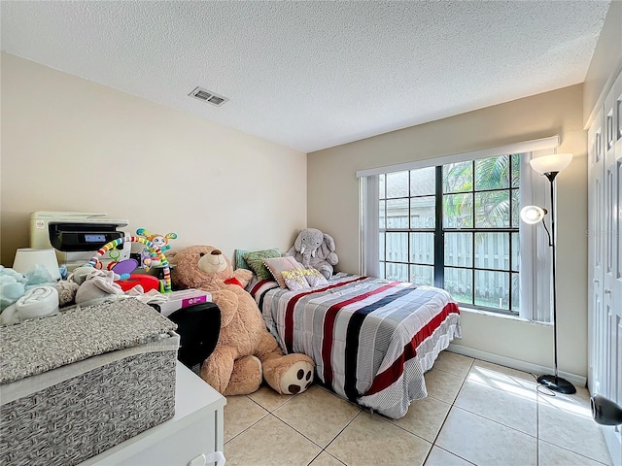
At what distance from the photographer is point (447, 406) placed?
73.8 inches

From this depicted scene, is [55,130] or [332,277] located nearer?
[55,130]

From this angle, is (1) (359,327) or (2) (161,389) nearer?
(2) (161,389)

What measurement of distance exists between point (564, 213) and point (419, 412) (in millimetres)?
1947

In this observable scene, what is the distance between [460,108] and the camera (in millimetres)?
2514

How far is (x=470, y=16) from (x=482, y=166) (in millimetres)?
1581

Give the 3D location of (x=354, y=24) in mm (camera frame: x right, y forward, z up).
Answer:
(244, 1514, 1178)

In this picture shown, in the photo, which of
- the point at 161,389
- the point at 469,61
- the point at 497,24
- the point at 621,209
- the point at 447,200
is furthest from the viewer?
the point at 447,200

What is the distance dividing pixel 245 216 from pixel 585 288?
3.16 m

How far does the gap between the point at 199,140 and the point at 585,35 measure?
9.74 ft

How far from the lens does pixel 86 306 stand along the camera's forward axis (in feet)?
2.45

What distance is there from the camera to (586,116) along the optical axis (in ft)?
6.53

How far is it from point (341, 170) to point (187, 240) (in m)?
2.08

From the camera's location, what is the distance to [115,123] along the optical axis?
215cm

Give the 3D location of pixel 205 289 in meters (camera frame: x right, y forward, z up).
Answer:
(-0.87, 2.21, -0.47)

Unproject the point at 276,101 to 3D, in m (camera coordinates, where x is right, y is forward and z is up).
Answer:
(-0.31, 2.37, 1.17)

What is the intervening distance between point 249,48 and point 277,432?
7.85 feet

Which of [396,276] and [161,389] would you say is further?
[396,276]

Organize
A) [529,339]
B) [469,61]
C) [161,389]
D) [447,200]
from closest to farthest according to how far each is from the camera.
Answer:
1. [161,389]
2. [469,61]
3. [529,339]
4. [447,200]

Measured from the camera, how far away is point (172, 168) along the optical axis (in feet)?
8.18

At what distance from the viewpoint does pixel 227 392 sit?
1970mm

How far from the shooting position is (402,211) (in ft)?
10.5

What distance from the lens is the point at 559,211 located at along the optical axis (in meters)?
2.20
